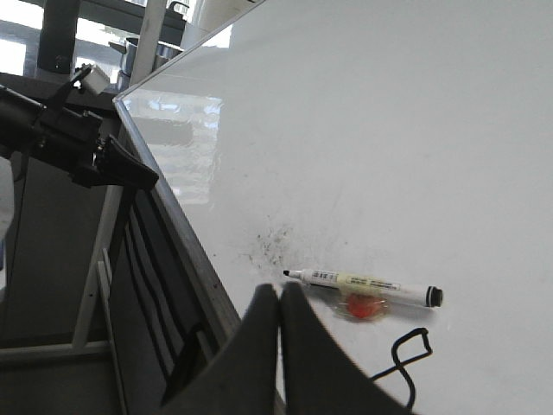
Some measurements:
Let me know the depth of the marker located at (366,285). (Unit: m) Just the number. -> 0.337
please estimate depth for the point at (178,170)
(Unit: m) Just the number. -> 0.616
Camera-to-point at (290,132) range in m? Just the number. -> 0.555
What's the as-the-crow-flies distance from the point at (304,363) to the marker located at (366,285) in m? Just the number. -> 0.273
The point at (136,297) vs the point at (304,363): how much deeper into the scene is the first in m? Just the number. -> 0.677
